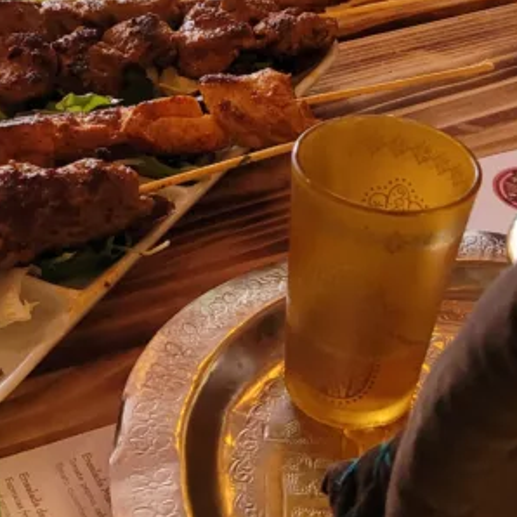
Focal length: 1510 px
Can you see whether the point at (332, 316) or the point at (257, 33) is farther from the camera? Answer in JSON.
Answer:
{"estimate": "point at (257, 33)"}
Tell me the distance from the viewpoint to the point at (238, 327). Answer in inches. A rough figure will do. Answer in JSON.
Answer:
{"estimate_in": 18}
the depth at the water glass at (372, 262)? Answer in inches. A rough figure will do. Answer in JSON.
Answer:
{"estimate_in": 16}
